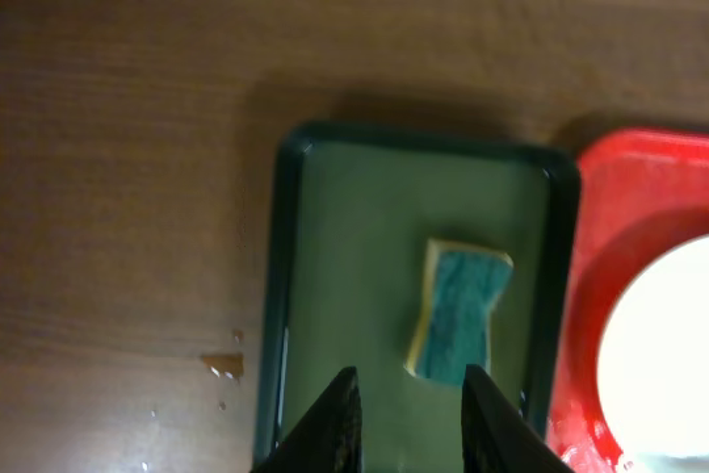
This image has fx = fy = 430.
[request] are the fingers sitting to the left of the dark green tray at (380, 188)? (Y/N)
[reply] N
[request] Could the fingertips reach the sponge at (468, 268) only by traveling more than 90 millimeters in a straight line? (Y/N)
[reply] Y
[request] Would the gripper's fingertips be past the dark green tray at (380, 188) after a 300 millimeters push forward? (Y/N)
[reply] Y
[request] The dark green tray at (380, 188) stays where it is. Does the sponge at (468, 268) need to move up or down in the image to get there?
[reply] up
